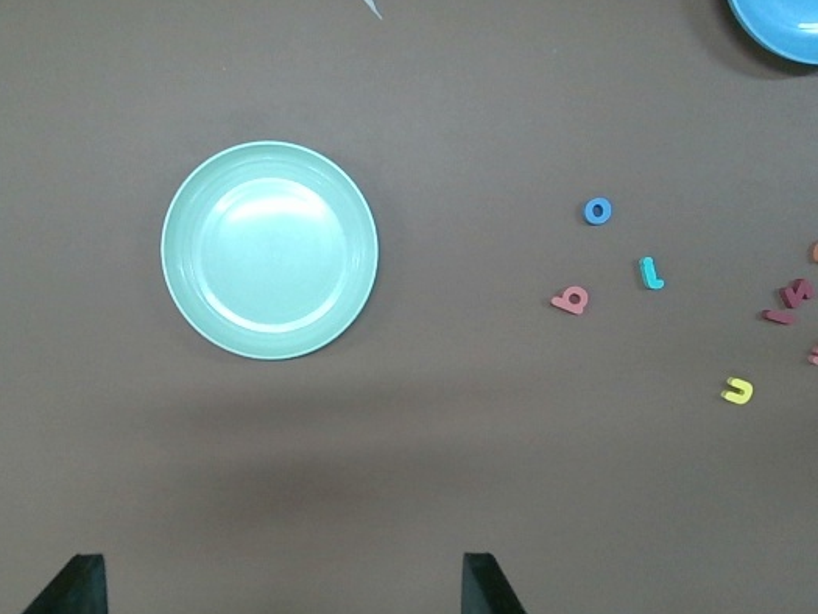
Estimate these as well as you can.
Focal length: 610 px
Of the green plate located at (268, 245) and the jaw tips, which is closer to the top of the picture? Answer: The green plate located at (268, 245).
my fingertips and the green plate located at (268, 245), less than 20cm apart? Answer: No.
